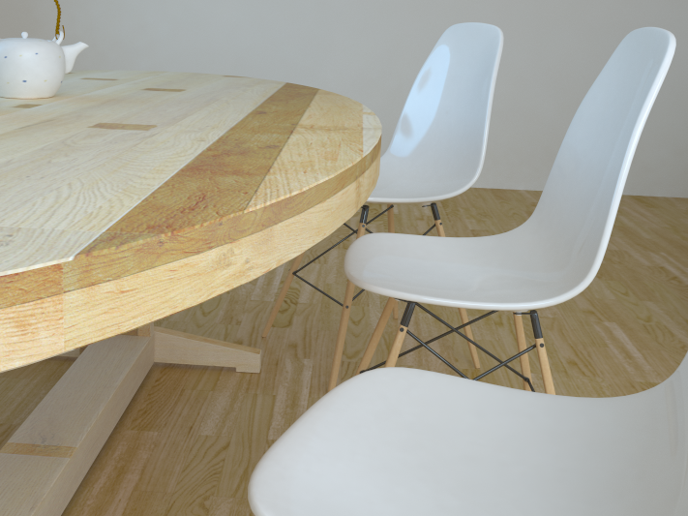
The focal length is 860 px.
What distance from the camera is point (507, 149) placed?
15.6ft

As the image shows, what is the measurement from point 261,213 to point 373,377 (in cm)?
35

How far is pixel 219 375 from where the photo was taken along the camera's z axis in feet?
7.19

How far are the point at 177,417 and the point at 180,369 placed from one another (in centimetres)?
27

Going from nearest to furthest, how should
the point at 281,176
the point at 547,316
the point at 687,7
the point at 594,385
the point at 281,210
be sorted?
the point at 281,210 < the point at 281,176 < the point at 594,385 < the point at 547,316 < the point at 687,7

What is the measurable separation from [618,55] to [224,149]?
2.73 ft

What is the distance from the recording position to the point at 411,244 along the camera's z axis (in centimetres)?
169

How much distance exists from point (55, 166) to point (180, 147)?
201mm

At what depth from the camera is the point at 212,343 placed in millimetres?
2204

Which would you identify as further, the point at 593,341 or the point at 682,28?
the point at 682,28

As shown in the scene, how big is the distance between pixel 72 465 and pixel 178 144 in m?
0.77

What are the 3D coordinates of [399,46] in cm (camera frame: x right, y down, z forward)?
(30, -115, 461)

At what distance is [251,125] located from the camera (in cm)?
132

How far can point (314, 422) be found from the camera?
3.07ft

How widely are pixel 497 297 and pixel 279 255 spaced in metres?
0.68

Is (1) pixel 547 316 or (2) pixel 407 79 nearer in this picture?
(1) pixel 547 316

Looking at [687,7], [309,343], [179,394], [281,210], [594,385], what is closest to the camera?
[281,210]

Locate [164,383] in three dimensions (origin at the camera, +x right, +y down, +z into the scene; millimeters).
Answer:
(-440, 307, 2124)

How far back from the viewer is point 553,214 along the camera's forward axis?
65.0 inches

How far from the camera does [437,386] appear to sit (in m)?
1.04

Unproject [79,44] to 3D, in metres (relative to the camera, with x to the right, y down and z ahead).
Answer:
(-0.52, -0.42, 1.62)

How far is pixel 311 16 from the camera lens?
180 inches
